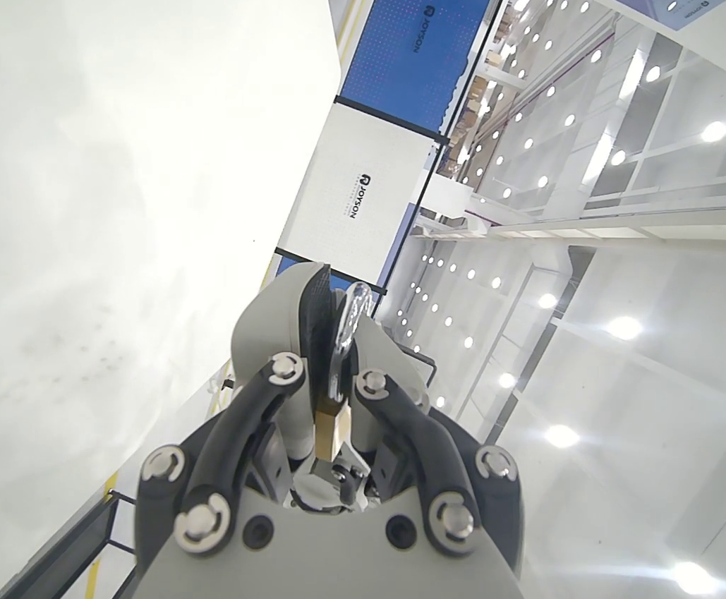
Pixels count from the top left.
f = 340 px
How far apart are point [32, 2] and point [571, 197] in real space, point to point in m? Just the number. 5.90
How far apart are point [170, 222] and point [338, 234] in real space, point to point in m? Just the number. 2.86
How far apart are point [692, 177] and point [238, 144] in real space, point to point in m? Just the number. 5.34
